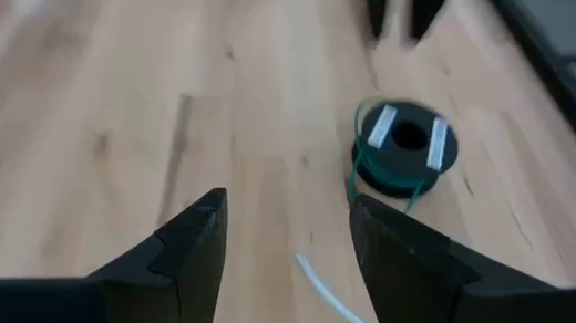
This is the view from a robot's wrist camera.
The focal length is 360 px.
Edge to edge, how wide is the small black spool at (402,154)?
6 cm.
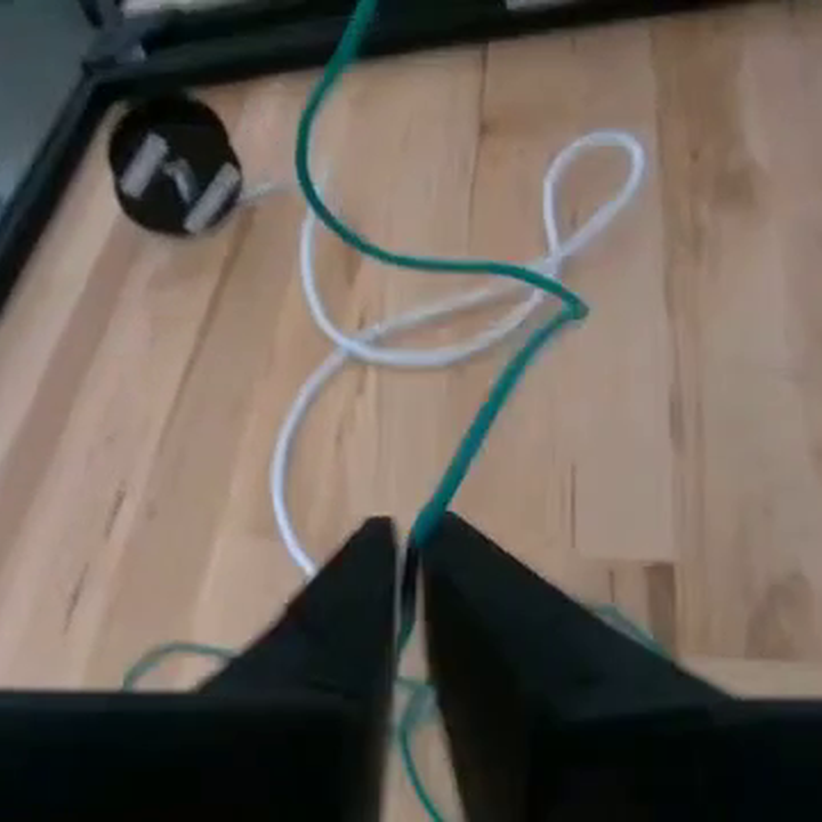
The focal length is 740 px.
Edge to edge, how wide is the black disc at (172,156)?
6 cm.
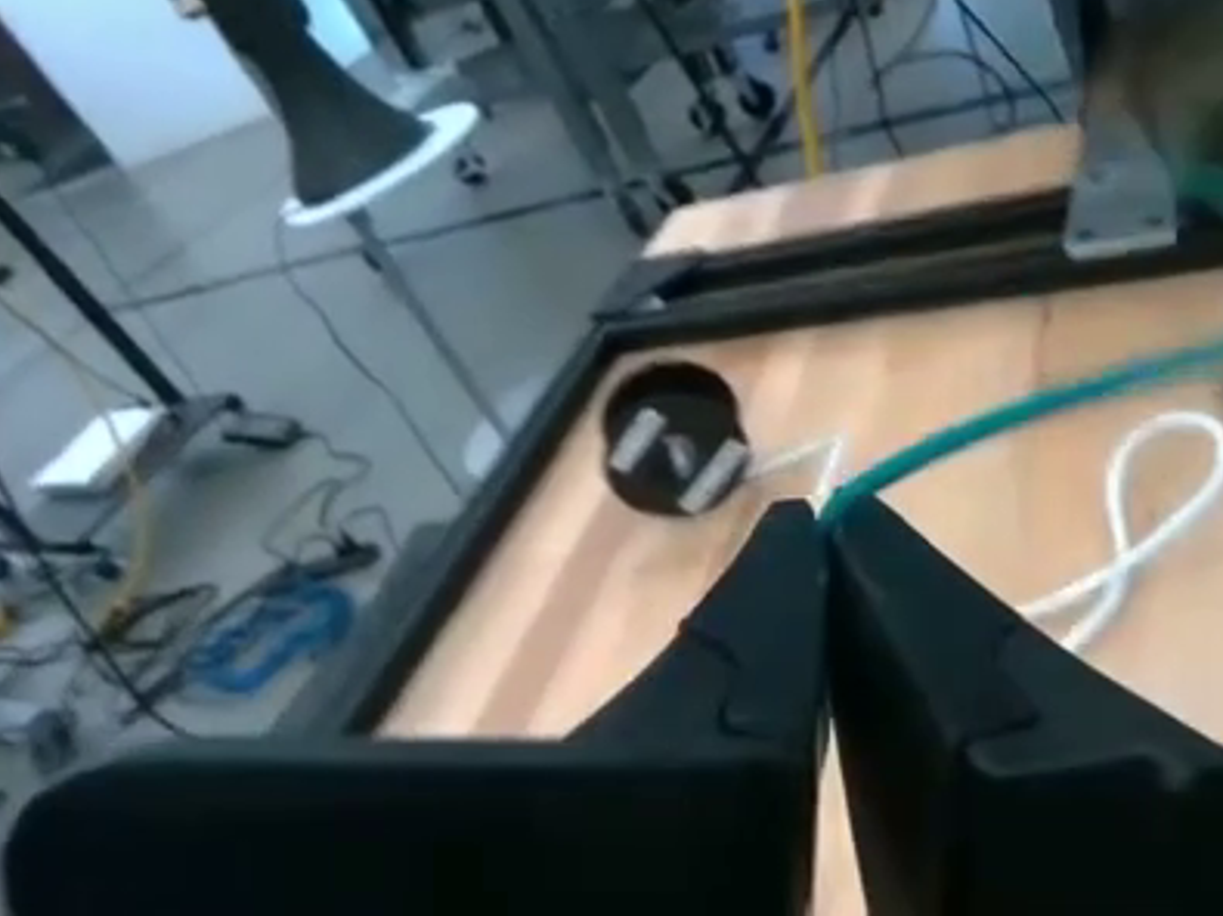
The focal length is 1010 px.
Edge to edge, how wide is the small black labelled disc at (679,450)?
6 cm.
